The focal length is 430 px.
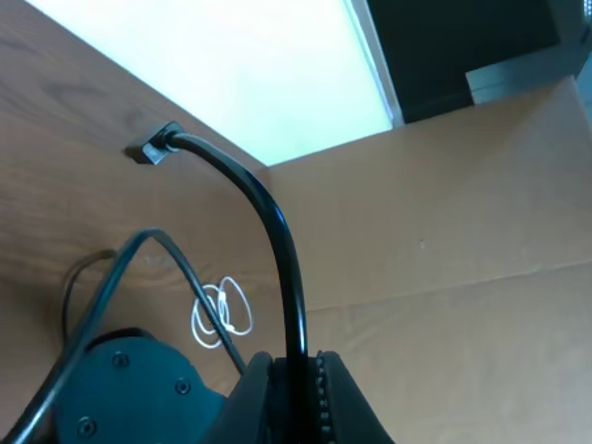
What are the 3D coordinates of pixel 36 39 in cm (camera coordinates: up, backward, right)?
(22.4, -52.1, -32.0)

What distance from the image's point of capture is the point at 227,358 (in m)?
0.772

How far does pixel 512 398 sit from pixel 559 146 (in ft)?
1.831

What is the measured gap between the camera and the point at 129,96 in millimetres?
673

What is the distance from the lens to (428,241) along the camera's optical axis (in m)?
1.002

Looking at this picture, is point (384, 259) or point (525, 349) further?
point (384, 259)

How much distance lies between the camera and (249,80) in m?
0.777

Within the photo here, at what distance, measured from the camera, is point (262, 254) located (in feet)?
3.367

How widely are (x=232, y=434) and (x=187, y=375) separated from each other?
129 millimetres

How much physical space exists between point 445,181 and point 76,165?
2.598 feet

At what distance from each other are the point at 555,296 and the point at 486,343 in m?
0.175

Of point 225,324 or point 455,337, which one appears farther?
point 455,337

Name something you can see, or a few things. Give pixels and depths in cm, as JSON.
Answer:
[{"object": "cardboard wall", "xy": [504, 237], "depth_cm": 94.4}]

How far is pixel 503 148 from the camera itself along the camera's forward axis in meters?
0.976

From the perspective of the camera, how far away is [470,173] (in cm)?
99.4

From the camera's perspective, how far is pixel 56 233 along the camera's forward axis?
48.8cm

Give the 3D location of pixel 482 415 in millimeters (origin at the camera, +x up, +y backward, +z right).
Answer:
(-416, -902, 400)

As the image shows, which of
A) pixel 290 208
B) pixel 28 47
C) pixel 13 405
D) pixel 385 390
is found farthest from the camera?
pixel 290 208
